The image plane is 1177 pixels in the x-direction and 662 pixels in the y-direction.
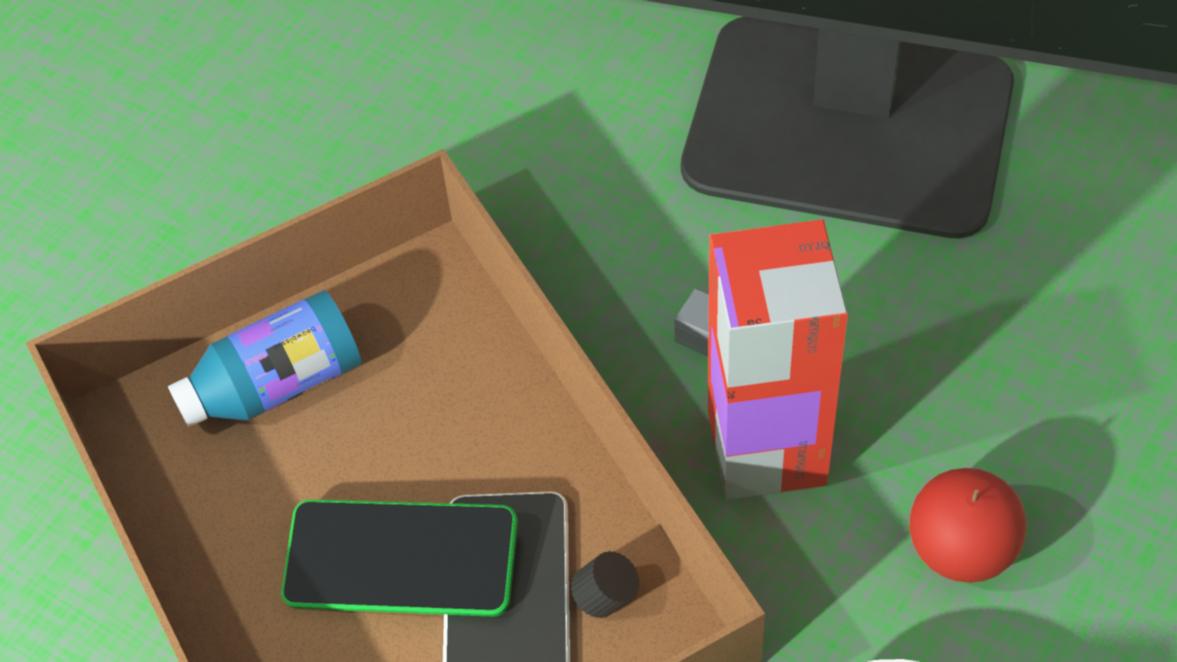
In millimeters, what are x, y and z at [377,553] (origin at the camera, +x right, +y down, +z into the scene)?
(-130, 137, 1141)

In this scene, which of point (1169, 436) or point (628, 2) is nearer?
point (1169, 436)

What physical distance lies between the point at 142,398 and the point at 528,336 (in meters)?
0.261

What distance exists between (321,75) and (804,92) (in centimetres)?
36.2

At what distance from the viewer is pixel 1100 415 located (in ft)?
3.919

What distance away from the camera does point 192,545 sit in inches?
46.09

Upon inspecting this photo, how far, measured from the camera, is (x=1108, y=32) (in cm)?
119.0

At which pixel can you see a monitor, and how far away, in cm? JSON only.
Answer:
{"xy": [885, 112], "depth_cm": 132.3}

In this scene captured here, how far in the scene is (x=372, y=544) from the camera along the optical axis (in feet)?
3.751

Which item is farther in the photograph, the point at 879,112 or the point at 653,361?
the point at 879,112

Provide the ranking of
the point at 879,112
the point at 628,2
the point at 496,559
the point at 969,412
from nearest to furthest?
the point at 496,559
the point at 969,412
the point at 879,112
the point at 628,2

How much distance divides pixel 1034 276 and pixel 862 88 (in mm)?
181

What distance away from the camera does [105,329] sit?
1200mm

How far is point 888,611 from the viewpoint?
1.126m

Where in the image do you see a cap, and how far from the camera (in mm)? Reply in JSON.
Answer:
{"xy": [605, 584], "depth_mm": 1103}

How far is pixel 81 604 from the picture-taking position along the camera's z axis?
115.5cm

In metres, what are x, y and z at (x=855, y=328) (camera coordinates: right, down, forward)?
(0.179, -0.002, 1.241)

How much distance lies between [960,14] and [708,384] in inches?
11.63

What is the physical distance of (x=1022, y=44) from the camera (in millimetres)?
1219
